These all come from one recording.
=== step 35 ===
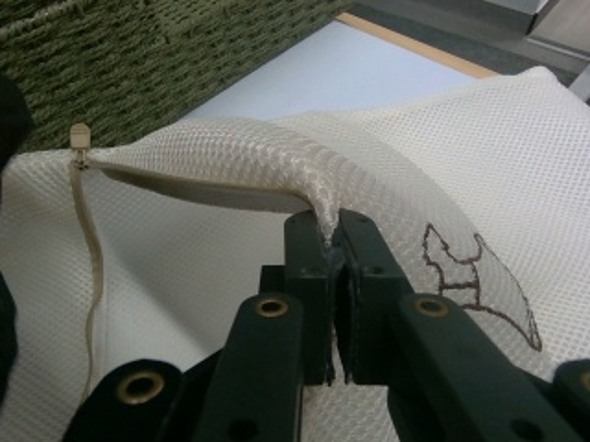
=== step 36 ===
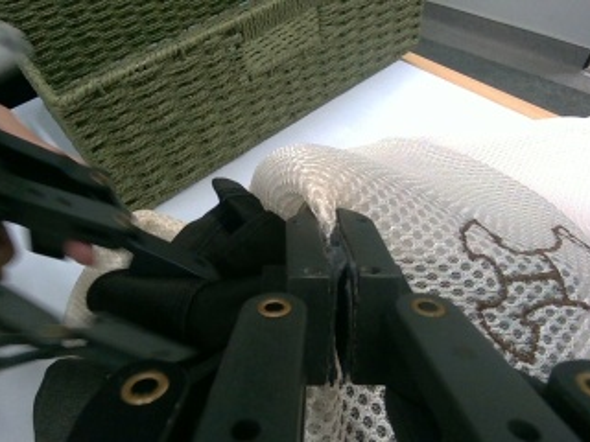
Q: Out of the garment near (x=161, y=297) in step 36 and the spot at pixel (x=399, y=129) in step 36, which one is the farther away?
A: The spot at pixel (x=399, y=129) in step 36
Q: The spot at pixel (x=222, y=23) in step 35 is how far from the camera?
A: Around 331 mm
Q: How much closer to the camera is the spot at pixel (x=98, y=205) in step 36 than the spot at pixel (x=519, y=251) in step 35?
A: 89 mm
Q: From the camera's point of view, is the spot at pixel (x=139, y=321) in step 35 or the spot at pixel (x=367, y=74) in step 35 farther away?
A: The spot at pixel (x=367, y=74) in step 35
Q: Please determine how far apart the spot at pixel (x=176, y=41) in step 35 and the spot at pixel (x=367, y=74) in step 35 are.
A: Around 173 mm
